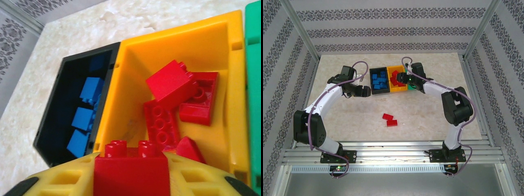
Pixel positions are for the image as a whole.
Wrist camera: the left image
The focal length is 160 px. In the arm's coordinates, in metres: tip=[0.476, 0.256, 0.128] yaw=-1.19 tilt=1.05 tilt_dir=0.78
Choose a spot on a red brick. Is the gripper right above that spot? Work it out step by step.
Red brick: pixel (130, 169)
Spot straight below the gripper: (131, 160)
Gap right in the image: about 0.014 m
Gap up in the image: about -0.007 m
Image right, in the arm's axes = (cos(yaw), sin(yaw)) = (cos(-1.19), sin(-1.19)) = (0.372, -0.928)
Image up, in the arm's axes = (-sin(yaw), cos(yaw)) = (0.928, 0.372)
Move = gap right * image right + gap up * image up = 0.014 * (0.372, -0.928) + (-0.007) * (0.928, 0.372) = (-0.001, -0.016) m
Target = tip + move = (0.476, 0.256) + (-0.001, -0.016) = (0.475, 0.240) m
Distance to move = sqrt((-0.001)^2 + (-0.016)^2) = 0.016 m
Lined up (within 0.02 m)? 0.016 < 0.02, so yes
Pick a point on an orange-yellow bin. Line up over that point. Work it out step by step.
Orange-yellow bin: pixel (122, 93)
Spot straight below the gripper: (131, 160)
Gap right in the image: about -0.039 m
Gap up in the image: about 0.075 m
Image right, in the arm's axes = (cos(yaw), sin(yaw)) = (cos(-1.19), sin(-1.19)) = (0.372, -0.928)
Image up, in the arm's axes = (-sin(yaw), cos(yaw)) = (0.928, 0.372)
Move = gap right * image right + gap up * image up = -0.039 * (0.372, -0.928) + 0.075 * (0.928, 0.372) = (0.055, 0.064) m
Target = tip + move = (0.476, 0.256) + (0.055, 0.064) = (0.531, 0.320) m
Distance to move = sqrt(0.055^2 + 0.064^2) = 0.084 m
Lined up to begin with (within 0.02 m)? 0.084 >= 0.02, so no
